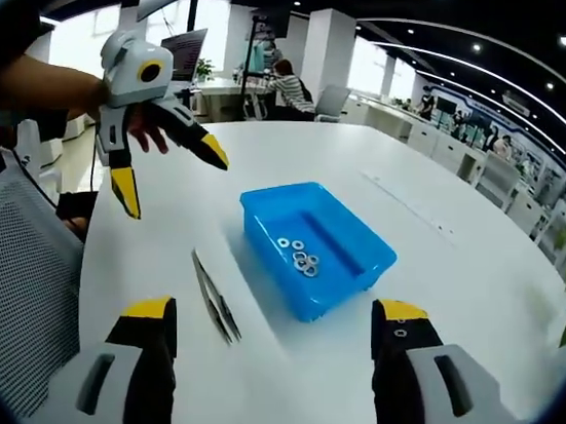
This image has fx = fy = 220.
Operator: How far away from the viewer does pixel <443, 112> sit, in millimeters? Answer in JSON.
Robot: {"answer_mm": 3356}
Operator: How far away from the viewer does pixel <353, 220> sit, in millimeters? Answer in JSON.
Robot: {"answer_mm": 263}
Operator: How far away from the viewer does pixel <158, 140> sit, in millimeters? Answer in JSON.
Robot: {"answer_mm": 255}
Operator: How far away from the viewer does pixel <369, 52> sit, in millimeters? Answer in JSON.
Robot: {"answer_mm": 3943}
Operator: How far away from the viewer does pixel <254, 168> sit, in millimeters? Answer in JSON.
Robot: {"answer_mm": 442}
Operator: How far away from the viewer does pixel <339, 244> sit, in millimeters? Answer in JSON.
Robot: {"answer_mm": 284}
